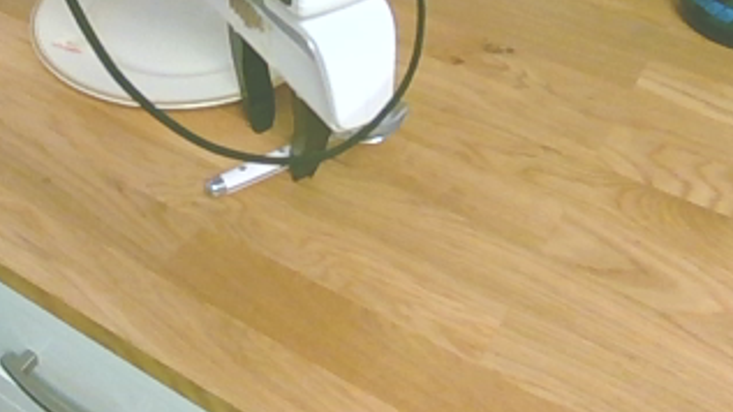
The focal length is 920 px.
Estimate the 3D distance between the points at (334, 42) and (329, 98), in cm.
4.0
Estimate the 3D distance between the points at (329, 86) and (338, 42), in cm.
2.8
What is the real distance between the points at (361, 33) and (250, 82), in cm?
17.1
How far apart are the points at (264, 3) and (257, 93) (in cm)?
11.6
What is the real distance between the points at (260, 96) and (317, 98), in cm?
13.6
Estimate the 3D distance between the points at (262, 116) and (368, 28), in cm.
19.8
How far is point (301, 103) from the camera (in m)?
0.573
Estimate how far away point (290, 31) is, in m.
0.533
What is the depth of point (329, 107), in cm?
51.8
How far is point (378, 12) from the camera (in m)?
0.495
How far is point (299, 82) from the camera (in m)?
0.545
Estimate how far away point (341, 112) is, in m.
0.509
